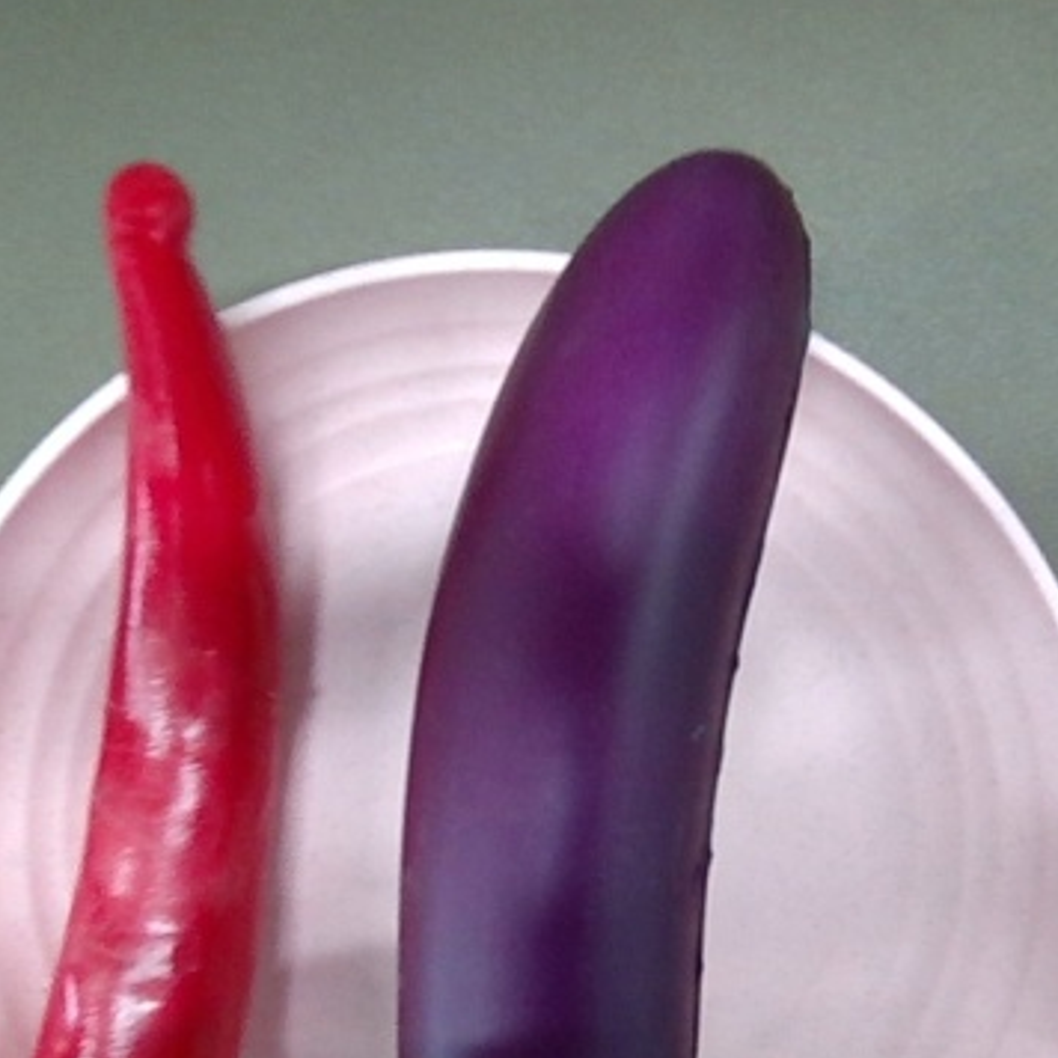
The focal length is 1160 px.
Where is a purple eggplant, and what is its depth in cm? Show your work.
Pixel: (616, 506)
Endpoints: (412, 756), (713, 792)
Apparent size = √((713 - 412)² + (792 - 756)²) = 303 px
Real size ≈ 3.4 cm
Distance = focal length × real size / apparent size = 1160 × 3.4 / 303 = 13.0 cm
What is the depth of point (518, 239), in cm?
19.6
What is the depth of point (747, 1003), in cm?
21.1
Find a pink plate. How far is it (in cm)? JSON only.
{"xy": [919, 797], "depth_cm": 20.5}
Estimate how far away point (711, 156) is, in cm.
12.8
